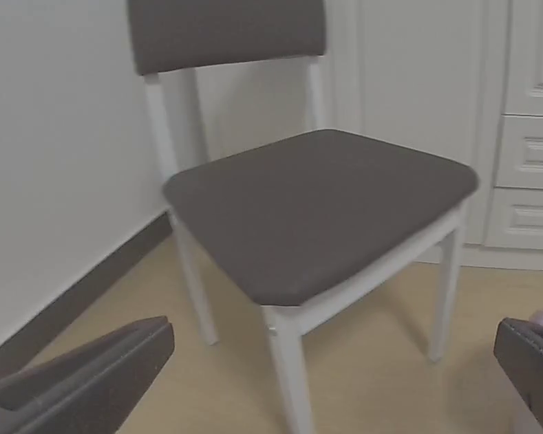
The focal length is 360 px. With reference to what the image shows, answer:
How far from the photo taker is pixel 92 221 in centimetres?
95.9

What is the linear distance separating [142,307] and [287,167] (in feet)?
2.097

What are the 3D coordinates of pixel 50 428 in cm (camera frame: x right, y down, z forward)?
(-4.2, 4.0, 5.9)

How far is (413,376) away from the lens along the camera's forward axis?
676mm

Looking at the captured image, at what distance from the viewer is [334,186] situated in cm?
48.1

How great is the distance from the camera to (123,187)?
1.043 meters

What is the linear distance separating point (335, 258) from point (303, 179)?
190 mm

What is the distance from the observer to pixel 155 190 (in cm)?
117.0

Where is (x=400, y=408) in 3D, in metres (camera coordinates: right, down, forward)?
(0.229, 0.373, 0.624)

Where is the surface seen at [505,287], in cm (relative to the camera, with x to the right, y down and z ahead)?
(59.9, 20.7, 81.5)

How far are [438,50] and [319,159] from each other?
39.2 centimetres

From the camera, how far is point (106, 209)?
0.996 meters

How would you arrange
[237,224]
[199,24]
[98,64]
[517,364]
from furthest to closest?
1. [98,64]
2. [199,24]
3. [237,224]
4. [517,364]

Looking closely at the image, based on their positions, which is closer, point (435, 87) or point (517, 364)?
point (517, 364)

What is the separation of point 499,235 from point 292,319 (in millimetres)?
722

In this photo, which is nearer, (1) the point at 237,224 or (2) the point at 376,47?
(1) the point at 237,224

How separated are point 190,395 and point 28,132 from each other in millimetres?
667

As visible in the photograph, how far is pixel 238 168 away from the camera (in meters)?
0.574

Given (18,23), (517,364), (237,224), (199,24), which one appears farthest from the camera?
(18,23)

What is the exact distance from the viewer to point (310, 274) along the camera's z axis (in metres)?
0.333

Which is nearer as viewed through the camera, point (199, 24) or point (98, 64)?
point (199, 24)

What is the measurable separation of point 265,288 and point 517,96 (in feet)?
2.279

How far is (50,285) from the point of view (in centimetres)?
85.6
